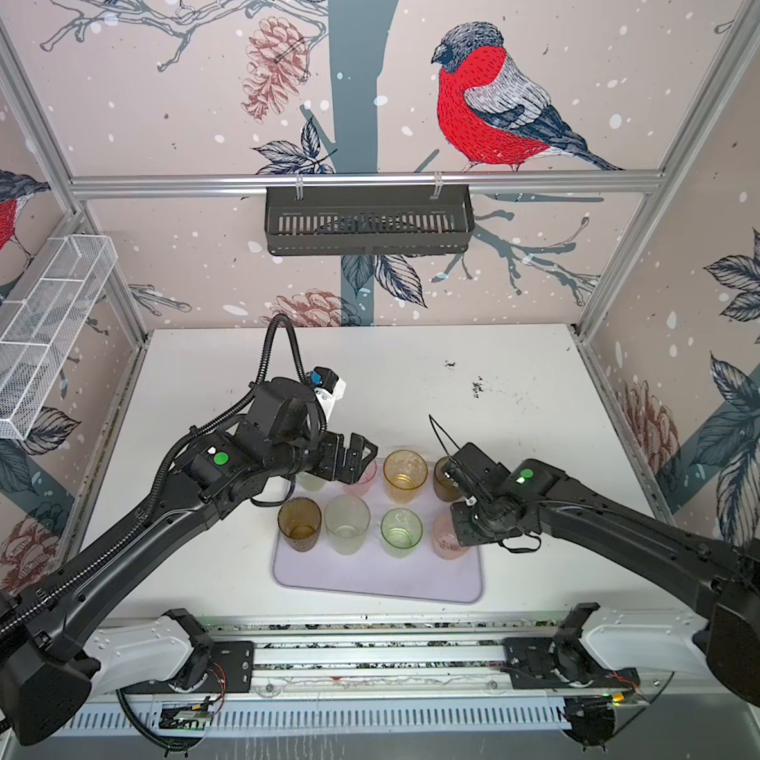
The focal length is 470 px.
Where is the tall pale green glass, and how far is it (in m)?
(346, 516), 0.816 m
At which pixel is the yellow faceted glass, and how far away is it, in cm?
(403, 473), 94.1 cm
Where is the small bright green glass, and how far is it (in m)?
(401, 529), 0.874 m
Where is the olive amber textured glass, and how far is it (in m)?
(300, 521), 0.854 m
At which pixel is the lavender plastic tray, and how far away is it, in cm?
(373, 538), 87.8 cm
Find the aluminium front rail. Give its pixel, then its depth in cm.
(345, 644), 77.8 cm
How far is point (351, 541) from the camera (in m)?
0.86
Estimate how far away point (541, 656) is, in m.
0.75
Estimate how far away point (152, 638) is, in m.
0.58
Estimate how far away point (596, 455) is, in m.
1.00
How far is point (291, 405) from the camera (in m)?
0.54
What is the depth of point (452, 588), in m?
0.82
